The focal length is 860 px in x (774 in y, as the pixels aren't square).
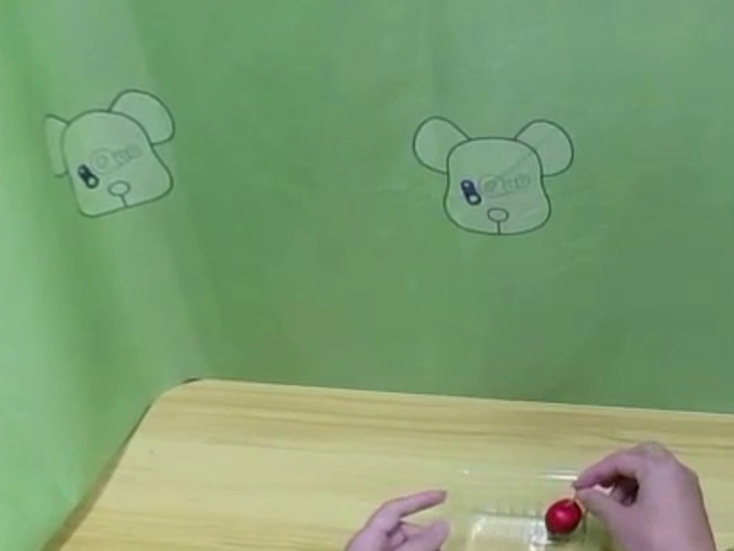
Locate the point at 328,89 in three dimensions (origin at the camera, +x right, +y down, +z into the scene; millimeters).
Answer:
(-26, -154, 663)

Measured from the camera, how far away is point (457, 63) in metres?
0.620

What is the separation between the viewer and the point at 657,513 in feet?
1.849

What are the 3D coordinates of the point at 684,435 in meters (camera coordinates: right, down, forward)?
(0.280, 0.159, 0.727)

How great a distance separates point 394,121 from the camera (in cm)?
66.6

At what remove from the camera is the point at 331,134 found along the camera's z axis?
0.691 metres

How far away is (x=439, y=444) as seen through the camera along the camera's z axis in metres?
0.810

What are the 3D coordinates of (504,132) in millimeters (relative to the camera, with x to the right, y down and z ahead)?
(104, -121, 648)

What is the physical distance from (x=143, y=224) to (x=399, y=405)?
0.297 meters

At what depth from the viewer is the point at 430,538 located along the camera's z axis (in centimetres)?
63.0

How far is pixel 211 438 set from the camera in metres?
0.854

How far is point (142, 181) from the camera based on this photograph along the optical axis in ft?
2.526

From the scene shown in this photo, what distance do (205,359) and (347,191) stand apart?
0.932ft

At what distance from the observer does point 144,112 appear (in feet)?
2.383
